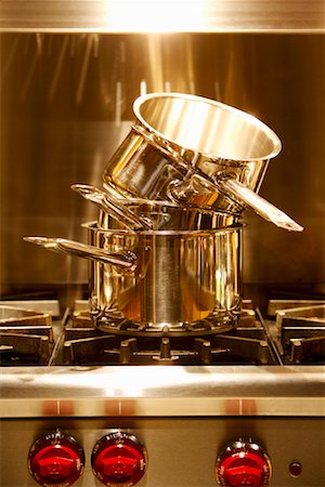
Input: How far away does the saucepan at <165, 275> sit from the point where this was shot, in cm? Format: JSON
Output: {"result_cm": 153.4}
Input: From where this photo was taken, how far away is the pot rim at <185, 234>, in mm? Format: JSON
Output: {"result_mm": 1526}
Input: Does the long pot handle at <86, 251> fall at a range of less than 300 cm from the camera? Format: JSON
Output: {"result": true}
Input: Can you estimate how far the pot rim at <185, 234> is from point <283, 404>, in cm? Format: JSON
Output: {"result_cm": 25.8}
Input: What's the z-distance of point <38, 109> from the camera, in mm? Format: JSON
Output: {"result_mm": 1943}
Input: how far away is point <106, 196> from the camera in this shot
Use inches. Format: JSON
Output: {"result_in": 61.0}
